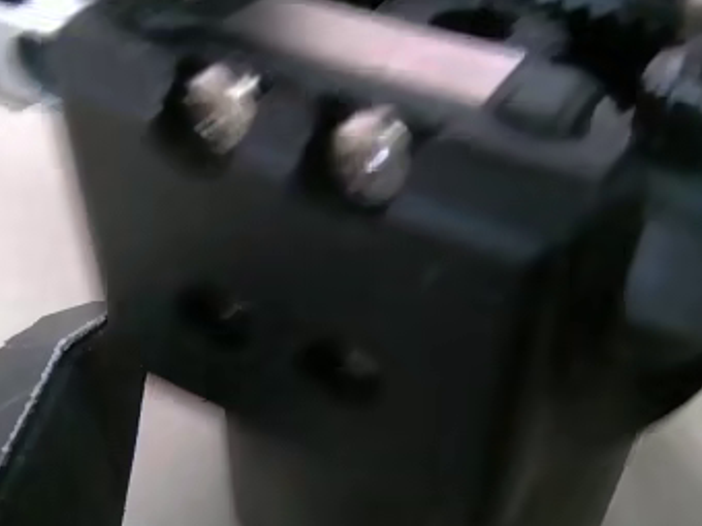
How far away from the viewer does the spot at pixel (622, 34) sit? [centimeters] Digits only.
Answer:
6.5
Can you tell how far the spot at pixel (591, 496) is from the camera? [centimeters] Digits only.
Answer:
8.1
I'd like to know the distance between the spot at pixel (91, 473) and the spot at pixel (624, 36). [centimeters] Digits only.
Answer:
6.3
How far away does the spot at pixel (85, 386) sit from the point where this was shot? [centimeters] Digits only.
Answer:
7.9
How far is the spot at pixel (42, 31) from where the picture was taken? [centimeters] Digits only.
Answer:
6.1
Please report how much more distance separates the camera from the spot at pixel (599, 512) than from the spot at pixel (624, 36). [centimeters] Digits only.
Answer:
2.2
